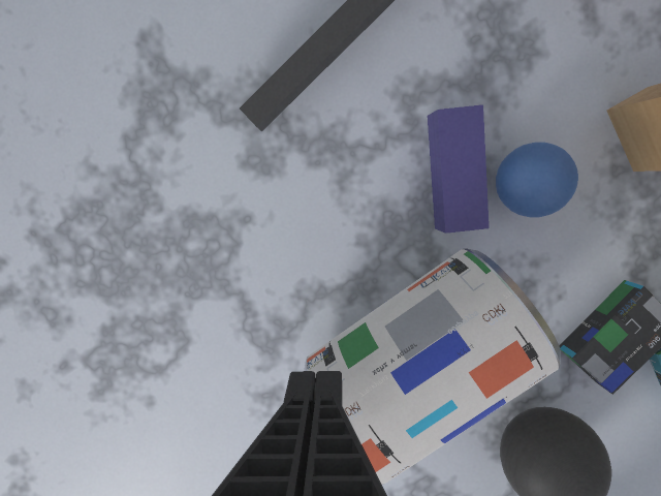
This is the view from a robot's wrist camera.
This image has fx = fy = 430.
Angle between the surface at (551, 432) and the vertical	24 degrees
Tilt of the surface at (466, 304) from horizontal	43 degrees
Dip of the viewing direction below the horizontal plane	81 degrees
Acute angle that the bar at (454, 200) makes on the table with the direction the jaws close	85 degrees
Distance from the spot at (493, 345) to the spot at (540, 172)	9 cm
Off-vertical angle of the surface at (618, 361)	90 degrees
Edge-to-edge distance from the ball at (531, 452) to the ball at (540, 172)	11 cm
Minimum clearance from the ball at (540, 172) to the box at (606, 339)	7 cm
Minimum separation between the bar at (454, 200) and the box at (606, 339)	9 cm
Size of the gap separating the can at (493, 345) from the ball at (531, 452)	3 cm
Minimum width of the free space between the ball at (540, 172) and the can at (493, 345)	3 cm
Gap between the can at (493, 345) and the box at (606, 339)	3 cm
